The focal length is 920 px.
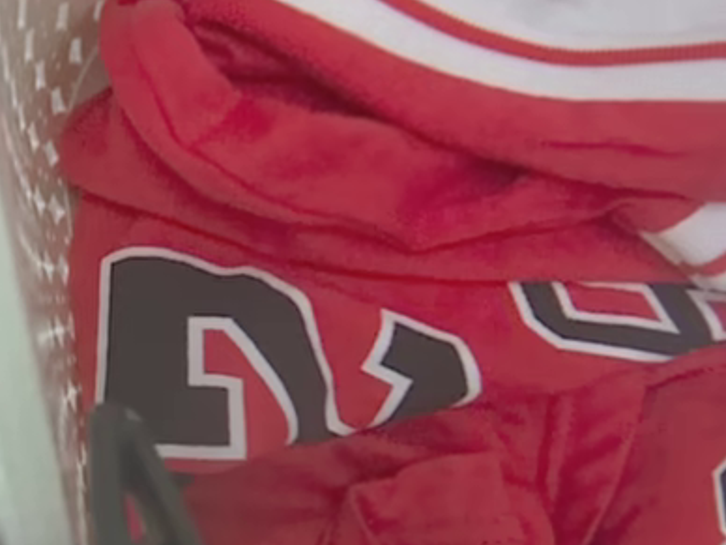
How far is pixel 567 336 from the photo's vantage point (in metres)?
0.231

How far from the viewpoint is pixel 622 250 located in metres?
0.240

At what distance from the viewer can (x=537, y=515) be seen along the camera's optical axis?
0.238m

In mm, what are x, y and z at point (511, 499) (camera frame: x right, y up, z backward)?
(34, -54, -235)

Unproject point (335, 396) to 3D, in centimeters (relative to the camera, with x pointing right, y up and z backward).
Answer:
(-0.6, -2.8, -21.7)

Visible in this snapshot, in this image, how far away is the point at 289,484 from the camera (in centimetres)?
22.4

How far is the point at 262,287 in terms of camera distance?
0.218 meters

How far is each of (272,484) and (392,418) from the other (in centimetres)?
3.2

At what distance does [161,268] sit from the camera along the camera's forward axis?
0.690ft

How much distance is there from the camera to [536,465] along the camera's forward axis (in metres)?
0.244

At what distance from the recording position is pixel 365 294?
0.735 feet

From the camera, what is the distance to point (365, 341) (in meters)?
0.221

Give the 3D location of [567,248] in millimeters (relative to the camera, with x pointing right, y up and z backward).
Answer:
(44, 5, -234)
